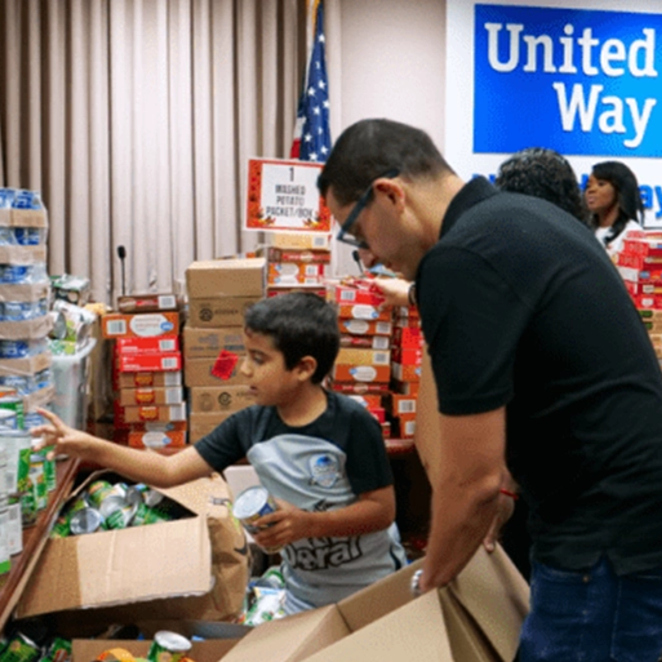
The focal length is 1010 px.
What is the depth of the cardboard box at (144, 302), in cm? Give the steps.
Edges: (117, 304), (178, 301)
True size ≈ 23.0 cm
Size in pixels = √((178 − 117)² + (304 − 301)²) = 61 px
Depth = focal length × true size / size in pixels = 1010 × 23.0 / 61 = 380.8 cm
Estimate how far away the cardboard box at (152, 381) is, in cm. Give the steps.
Edges: (114, 381), (182, 379)
True size ≈ 25.3 cm
Size in pixels = √((182 − 114)² + (381 − 379)²) = 68 px
Depth = focal length × true size / size in pixels = 1010 × 25.3 / 68 = 375.8 cm
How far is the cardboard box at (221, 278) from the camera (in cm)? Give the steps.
Edges: (185, 279), (265, 277)
True size ≈ 29.7 cm
Size in pixels = √((265 − 185)² + (279 − 277)²) = 80 px
Depth = focal length × true size / size in pixels = 1010 × 29.7 / 80 = 375.0 cm
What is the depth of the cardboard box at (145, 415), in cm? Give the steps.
Edges: (113, 417), (186, 412)
True size ≈ 27.3 cm
Size in pixels = √((186 − 113)² + (417 − 412)²) = 73 px
Depth = focal length × true size / size in pixels = 1010 × 27.3 / 73 = 377.7 cm
